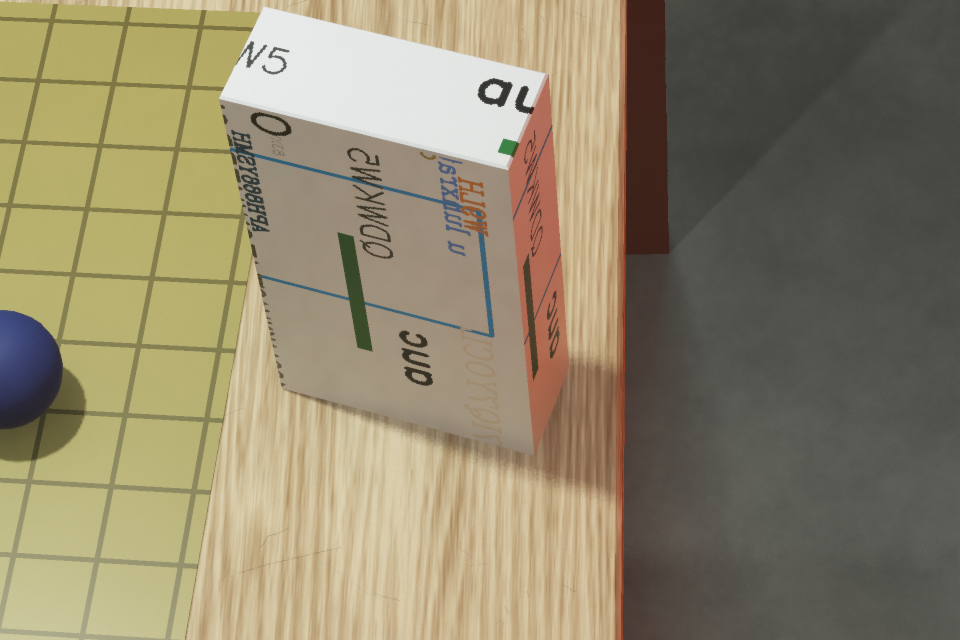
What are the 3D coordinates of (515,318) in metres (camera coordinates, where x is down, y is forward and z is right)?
(0.000, 0.951, 0.011)

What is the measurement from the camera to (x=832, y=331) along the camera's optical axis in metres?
1.806

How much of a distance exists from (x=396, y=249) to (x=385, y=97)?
0.195 feet

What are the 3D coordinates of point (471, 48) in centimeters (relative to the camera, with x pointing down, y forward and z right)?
(-9.9, 111.6, -0.3)

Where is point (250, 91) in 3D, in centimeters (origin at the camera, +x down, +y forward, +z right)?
(-6.7, 90.5, -6.8)

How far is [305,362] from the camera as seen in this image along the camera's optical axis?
3.343 feet

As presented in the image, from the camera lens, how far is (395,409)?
1.024 m

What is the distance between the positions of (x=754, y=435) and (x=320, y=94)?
901 mm

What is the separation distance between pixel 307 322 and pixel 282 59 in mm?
116

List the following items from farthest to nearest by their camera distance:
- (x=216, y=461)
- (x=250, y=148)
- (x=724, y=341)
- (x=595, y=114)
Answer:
(x=724, y=341) → (x=595, y=114) → (x=216, y=461) → (x=250, y=148)

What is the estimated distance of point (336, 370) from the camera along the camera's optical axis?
3.334 ft

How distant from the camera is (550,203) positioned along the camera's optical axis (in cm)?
94.8

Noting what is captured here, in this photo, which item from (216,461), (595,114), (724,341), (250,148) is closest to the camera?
(250,148)

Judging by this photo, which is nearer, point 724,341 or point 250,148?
point 250,148

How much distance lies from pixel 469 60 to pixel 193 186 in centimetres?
20.9

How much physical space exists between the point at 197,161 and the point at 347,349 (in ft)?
0.417

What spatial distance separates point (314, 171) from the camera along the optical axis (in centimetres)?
92.0

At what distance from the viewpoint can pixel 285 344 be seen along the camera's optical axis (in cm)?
101.3

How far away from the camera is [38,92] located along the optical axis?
1.116 metres

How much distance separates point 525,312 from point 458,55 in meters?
0.090

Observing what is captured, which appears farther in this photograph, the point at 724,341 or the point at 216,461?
the point at 724,341

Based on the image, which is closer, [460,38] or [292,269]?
[292,269]

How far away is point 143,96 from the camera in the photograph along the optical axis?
111.2 cm
